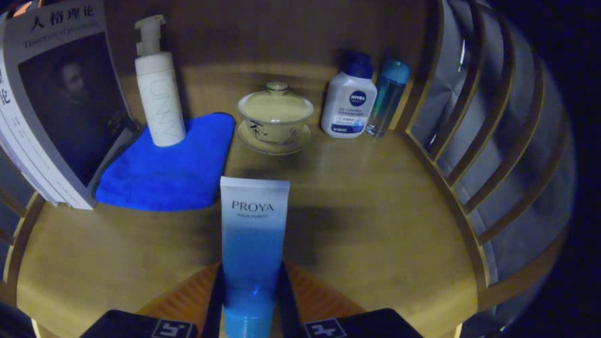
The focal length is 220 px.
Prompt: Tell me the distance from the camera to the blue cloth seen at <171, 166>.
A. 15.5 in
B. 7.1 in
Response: B

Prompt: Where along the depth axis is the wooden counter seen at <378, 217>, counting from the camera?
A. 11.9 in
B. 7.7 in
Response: B

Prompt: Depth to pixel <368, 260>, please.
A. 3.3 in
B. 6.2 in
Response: B

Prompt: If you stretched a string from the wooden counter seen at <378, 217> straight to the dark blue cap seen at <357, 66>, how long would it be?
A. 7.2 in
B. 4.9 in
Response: A

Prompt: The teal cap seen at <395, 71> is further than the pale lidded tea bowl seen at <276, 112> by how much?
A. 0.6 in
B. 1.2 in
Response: B

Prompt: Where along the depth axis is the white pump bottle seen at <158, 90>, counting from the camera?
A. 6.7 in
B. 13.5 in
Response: A

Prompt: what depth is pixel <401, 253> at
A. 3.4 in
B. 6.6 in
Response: B

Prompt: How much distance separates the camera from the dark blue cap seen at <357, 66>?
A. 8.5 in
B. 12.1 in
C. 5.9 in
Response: A

